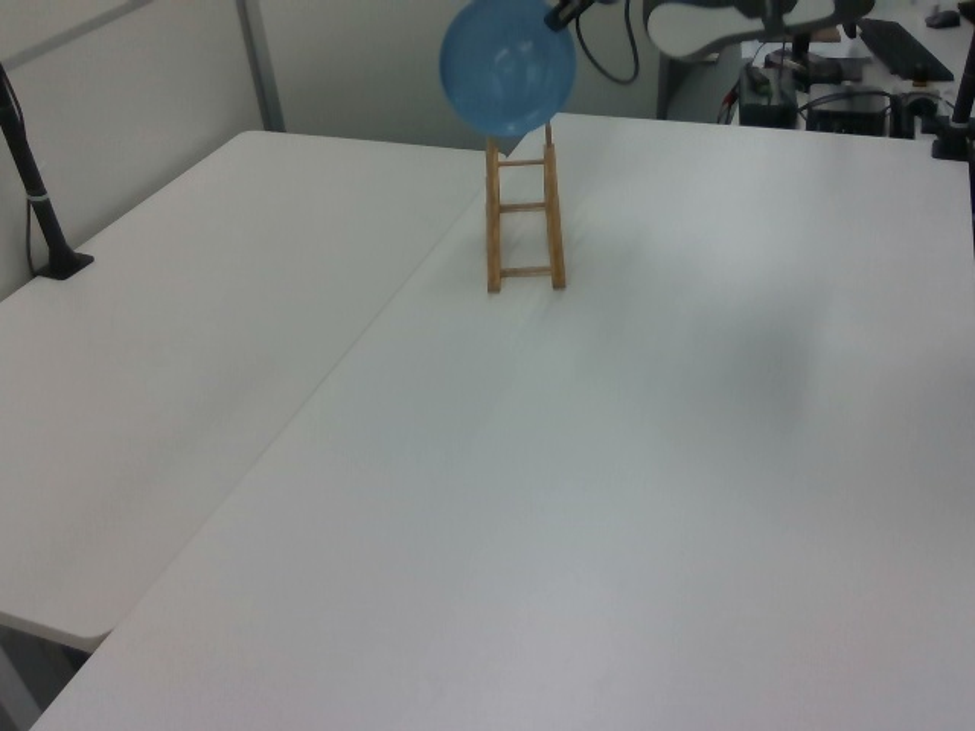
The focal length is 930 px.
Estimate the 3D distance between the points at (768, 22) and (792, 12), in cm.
2.8
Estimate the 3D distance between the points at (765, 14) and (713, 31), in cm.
6.1
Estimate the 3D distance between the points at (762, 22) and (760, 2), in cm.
2.2
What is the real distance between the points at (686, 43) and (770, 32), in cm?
9.4
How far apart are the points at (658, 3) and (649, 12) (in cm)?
1.8
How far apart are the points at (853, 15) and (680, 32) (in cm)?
18.4
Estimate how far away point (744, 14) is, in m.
1.000
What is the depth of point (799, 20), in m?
0.978
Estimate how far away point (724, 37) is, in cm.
103.3
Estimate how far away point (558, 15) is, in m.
1.229
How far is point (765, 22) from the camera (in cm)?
99.6
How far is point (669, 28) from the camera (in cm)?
104.7
